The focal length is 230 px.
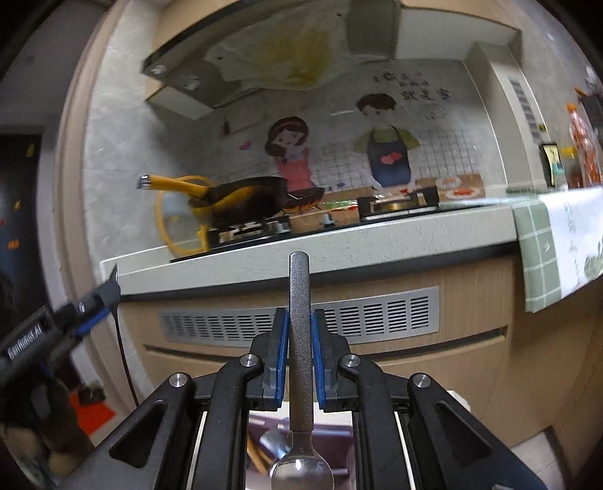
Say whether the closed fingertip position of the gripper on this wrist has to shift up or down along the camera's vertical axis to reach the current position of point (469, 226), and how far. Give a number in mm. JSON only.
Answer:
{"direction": "up", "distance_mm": 77}

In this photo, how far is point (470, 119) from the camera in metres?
0.649

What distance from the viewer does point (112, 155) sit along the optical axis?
0.526m

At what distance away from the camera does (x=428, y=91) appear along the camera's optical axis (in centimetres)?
67.7

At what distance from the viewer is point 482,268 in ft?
0.931

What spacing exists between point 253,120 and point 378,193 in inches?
24.87

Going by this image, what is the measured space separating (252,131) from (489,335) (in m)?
1.079

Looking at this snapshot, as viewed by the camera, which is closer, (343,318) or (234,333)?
(343,318)

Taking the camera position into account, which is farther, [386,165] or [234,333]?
[386,165]

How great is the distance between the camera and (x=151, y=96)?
0.623 metres

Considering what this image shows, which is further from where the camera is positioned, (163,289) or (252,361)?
(163,289)

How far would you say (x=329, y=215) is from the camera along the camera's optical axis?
0.745 metres

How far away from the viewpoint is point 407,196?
50.6cm

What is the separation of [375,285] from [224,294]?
0.876 ft

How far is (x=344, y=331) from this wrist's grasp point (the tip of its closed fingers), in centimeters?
25.7

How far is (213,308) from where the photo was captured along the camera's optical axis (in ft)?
1.391

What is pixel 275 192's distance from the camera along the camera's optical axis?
2.065 ft

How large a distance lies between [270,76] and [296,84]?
111 millimetres

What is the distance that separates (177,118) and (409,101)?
40.37 inches

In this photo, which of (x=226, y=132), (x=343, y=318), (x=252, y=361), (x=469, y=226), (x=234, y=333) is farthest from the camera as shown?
(x=226, y=132)

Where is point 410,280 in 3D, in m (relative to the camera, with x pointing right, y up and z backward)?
(0.167, -0.038, -0.320)

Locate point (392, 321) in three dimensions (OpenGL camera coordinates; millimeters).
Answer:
(146, -105, -337)

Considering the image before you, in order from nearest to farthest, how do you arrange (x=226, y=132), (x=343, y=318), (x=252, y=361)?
(x=252, y=361)
(x=343, y=318)
(x=226, y=132)

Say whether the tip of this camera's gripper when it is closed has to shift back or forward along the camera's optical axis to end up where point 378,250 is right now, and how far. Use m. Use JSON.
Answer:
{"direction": "forward", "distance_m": 0.173}

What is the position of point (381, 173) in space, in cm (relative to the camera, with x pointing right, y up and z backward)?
(31.3, 31.4, -81.3)

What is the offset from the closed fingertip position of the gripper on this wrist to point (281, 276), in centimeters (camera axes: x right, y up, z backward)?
(-2.8, 0.5, -21.7)

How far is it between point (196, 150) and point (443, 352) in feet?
3.989
